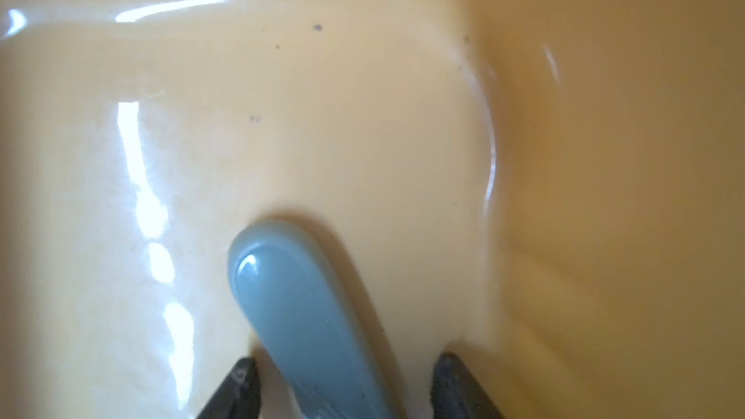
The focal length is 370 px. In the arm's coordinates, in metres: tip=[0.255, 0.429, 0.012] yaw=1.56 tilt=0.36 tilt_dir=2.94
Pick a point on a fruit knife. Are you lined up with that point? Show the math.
Fruit knife: at (311, 337)
Where the gripper would land: (340, 379)
Offset right in the image ≈ -0.008 m
Offset up in the image ≈ 0.012 m
Image right, in the arm's axes = (cos(yaw), sin(yaw)) = (cos(1.56), sin(1.56)) = (0.011, 1.000)
Image up, in the arm's axes = (-sin(yaw), cos(yaw)) = (-1.000, 0.011)
Move = offset right · image right + offset up · image up = -0.008 · (0.011, 1.000) + 0.012 · (-1.000, 0.011) = (-0.012, -0.008) m
Goal = tip + move = (0.255, 0.429) + (-0.012, -0.008) = (0.243, 0.421) m
Distance to move = √((-0.012)² + (-0.008)²) = 0.014 m
Lined up (within 0.02 m)? 0.014 < 0.02, so yes
